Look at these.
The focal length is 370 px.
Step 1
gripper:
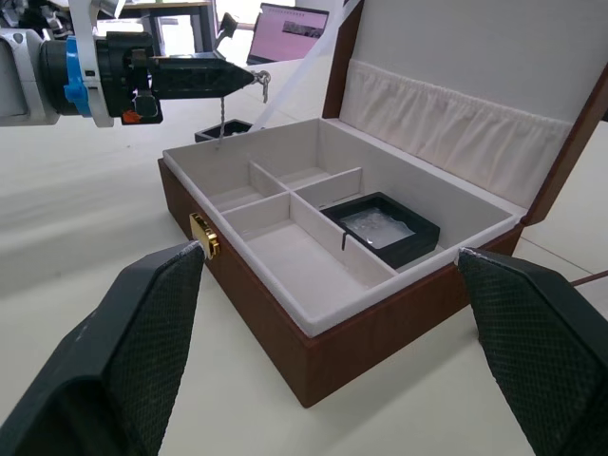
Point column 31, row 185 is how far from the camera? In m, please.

0.379 m

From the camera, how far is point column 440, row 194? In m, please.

0.275 m

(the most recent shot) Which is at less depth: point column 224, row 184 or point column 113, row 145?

point column 224, row 184

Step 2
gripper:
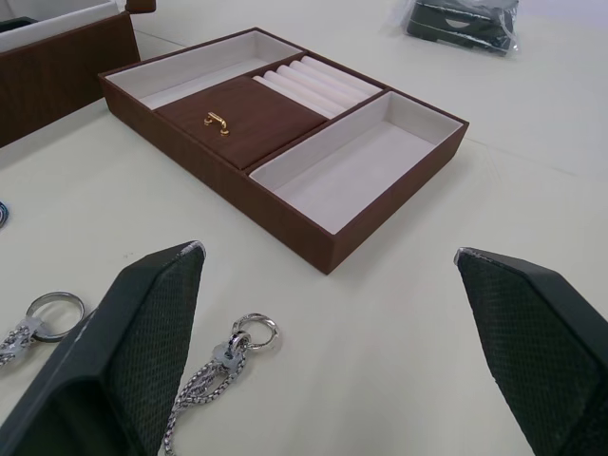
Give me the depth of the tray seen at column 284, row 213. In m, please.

0.186 m

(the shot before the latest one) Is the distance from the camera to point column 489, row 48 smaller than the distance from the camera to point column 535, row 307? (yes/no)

no

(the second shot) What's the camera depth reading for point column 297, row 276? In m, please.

0.187 m

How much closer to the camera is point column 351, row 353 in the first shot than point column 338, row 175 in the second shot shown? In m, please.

0.061 m

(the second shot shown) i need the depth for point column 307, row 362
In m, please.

0.157 m

